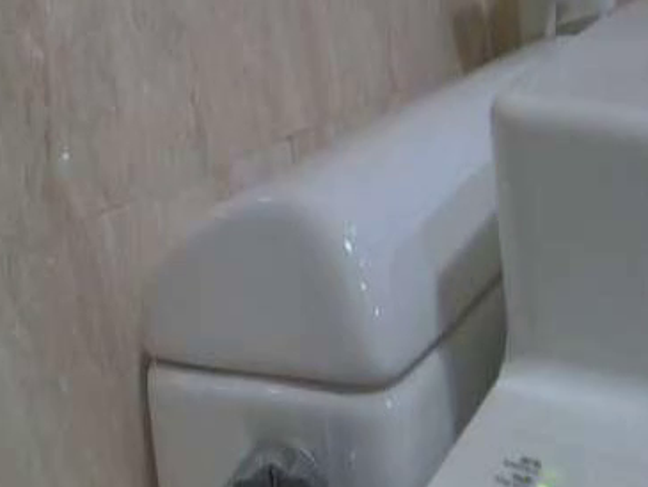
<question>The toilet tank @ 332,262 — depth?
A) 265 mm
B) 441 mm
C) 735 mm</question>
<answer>A</answer>
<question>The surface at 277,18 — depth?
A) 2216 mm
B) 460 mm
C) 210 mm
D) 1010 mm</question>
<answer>B</answer>
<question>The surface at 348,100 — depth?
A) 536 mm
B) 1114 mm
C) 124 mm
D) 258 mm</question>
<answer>A</answer>
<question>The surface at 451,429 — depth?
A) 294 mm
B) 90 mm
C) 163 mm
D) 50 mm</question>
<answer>A</answer>
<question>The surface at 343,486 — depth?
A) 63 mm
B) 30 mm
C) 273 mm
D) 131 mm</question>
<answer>C</answer>
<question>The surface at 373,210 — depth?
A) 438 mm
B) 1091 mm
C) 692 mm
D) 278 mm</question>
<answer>D</answer>
